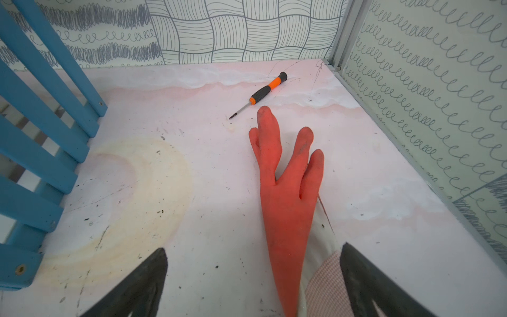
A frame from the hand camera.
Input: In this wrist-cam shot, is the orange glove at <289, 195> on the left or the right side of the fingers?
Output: right
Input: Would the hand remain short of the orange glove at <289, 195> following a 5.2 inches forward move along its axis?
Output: no
